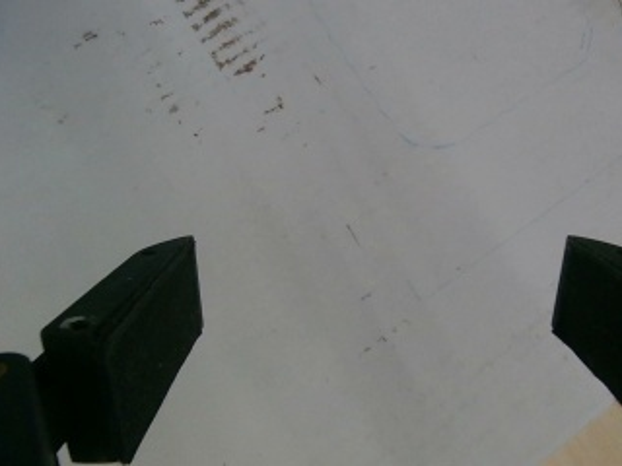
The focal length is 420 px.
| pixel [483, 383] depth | 25.6 cm. |
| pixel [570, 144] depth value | 28.5 cm. |
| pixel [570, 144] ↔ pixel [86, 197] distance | 32.2 cm. |
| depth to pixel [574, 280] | 8.4 cm. |
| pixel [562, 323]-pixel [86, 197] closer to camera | Pixel [562, 323]. |
